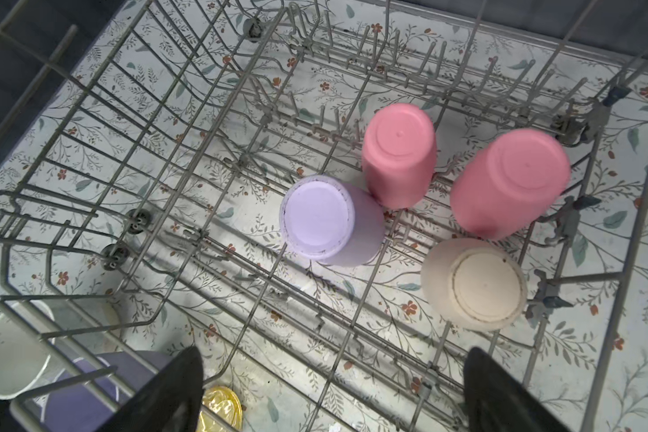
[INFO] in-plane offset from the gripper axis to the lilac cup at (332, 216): Right by 0.2 cm, then down by 2.5 cm
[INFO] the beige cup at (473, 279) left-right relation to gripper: Right
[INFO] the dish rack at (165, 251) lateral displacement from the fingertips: Left by 23.3 cm
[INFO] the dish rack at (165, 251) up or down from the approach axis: Down
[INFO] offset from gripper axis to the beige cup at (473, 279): Right by 10.2 cm, then down by 5.8 cm
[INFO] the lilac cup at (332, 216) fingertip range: 13.0 cm
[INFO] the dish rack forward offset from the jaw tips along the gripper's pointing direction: 28.1 cm
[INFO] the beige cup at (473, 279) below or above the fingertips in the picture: Above
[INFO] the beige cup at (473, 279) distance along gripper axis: 10.0 cm
